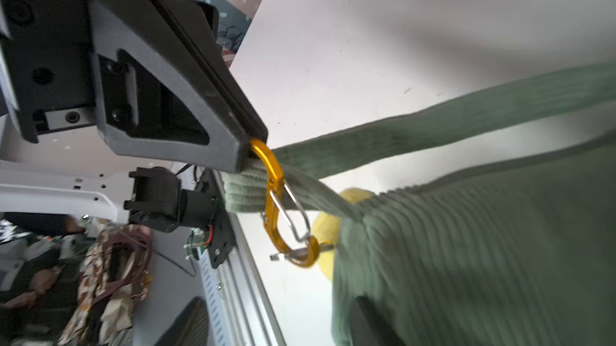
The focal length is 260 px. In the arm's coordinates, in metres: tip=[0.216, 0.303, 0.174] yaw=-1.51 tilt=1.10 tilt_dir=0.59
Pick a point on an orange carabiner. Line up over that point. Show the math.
Orange carabiner: at (273, 191)
Where the gripper would land: (426, 298)
Offset right in the picture ≈ 0.009 m (measured parallel to the ground, though from here the point appears left of the landing spot)
Offset up in the picture ≈ 0.038 m
Picture right, in the arm's axes = (cos(yaw), sin(yaw)) = (cos(-1.51), sin(-1.51)) = (0.061, -0.998)
Picture up, in the arm's axes = (-sin(yaw), cos(yaw)) = (0.998, 0.061)
Move = offset right × picture right + offset up × picture up = 0.009 × (0.061, -0.998) + 0.038 × (0.998, 0.061) = (0.038, -0.007) m
Target = tip + move = (0.216, 0.303) + (0.038, -0.007) = (0.254, 0.296) m
Distance to move = √(0.038² + (-0.007)²) = 0.039 m
Lined up to begin with (within 0.02 m)? 0.039 ≥ 0.02, so no
